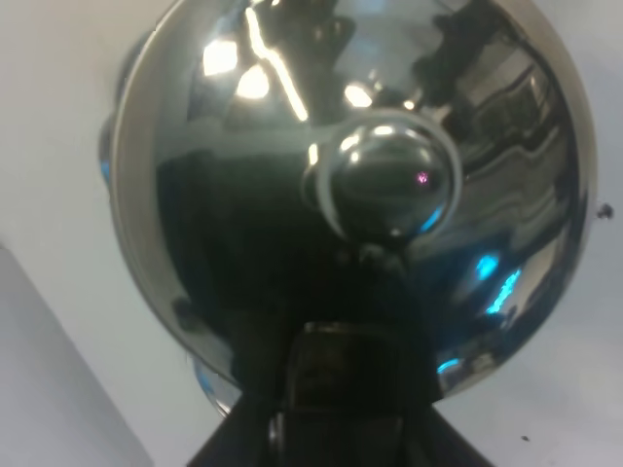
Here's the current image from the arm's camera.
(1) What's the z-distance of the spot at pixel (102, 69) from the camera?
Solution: The camera depth at the spot at pixel (102, 69) is 253 mm.
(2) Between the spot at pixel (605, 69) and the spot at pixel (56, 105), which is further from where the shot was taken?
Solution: Between the spot at pixel (605, 69) and the spot at pixel (56, 105), the one that lies farther from the camera is the spot at pixel (56, 105).
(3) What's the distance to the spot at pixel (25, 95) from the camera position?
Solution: Seen from the camera, the spot at pixel (25, 95) lies at a depth of 284 mm.
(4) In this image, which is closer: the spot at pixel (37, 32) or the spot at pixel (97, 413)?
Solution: Of the spot at pixel (97, 413) and the spot at pixel (37, 32), the one nearer the lens is the spot at pixel (37, 32).
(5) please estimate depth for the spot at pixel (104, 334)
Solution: In camera coordinates, the spot at pixel (104, 334) has a depth of 358 mm.
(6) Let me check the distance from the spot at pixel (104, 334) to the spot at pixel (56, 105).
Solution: Measured in 3D, the distance from the spot at pixel (104, 334) to the spot at pixel (56, 105) is 145 mm.
